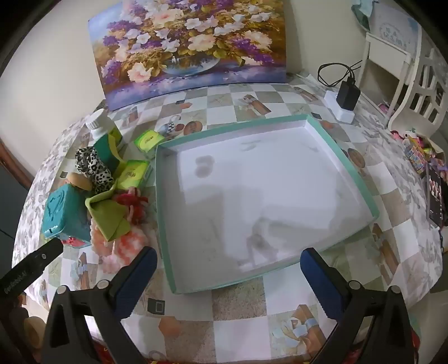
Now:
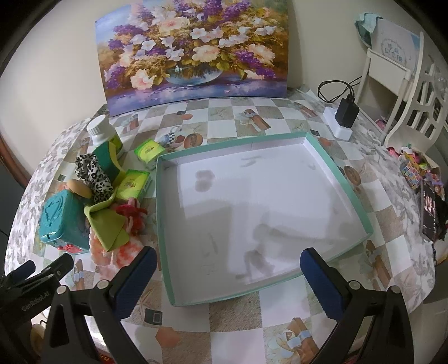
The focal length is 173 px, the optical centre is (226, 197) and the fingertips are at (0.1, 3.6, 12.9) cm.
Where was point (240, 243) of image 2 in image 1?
[241, 228]
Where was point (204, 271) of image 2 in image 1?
[206, 257]
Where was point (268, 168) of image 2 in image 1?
[269, 152]
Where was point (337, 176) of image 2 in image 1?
[341, 159]
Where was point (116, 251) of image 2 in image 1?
[118, 241]
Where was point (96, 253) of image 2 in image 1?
[97, 243]
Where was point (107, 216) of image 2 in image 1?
[108, 207]
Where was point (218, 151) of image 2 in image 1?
[218, 137]
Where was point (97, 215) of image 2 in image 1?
[98, 205]
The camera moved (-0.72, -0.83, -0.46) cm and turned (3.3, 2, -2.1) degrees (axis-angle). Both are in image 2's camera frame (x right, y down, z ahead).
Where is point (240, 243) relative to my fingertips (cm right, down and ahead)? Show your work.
In image 1: (241, 228)
Lens distortion: small
Without the rotation = (241, 228) rotated by (-3.3, -2, 2.1) degrees = (234, 239)
Shift in x = 234 - 240 = -6 px, too small to triangulate
Depth ≈ 21.7 cm
Right of the camera ≈ 1.7 cm
Down from the camera ≈ 6.0 cm
From the fingertips = (right, down, depth) - fingertips = (1.7, 6.0, 21.7) - (0.1, 3.6, 12.9) = (1.6, 2.4, 8.8) cm
Would the fingertips close on that exact spot? no
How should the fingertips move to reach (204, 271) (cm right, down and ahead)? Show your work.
In image 1: (206, 257)
Lens distortion: small
Without the rotation = (206, 257) rotated by (-3.3, -2, 2.1) degrees = (197, 268)
Shift in x = 197 - 204 = -7 px, too small to triangulate
Depth ≈ 19.8 cm
Right of the camera ≈ -2.8 cm
Down from the camera ≈ 9.1 cm
From the fingertips = (right, down, depth) - fingertips = (-2.8, 9.1, 19.8) - (0.1, 3.6, 12.9) = (-2.9, 5.5, 6.9) cm
Would the fingertips close on that exact spot? no
